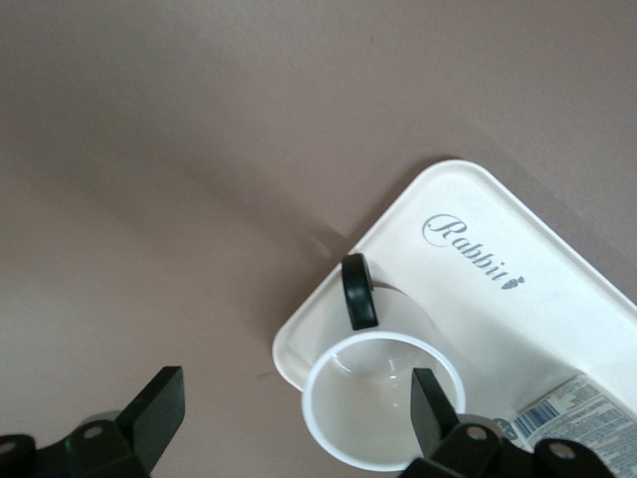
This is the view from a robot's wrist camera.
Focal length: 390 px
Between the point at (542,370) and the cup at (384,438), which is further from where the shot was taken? point at (542,370)
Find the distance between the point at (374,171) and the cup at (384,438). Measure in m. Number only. 0.185
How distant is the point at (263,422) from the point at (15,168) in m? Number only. 0.291
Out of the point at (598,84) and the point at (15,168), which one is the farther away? point at (15,168)
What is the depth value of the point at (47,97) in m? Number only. 0.283
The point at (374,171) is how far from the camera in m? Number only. 0.281
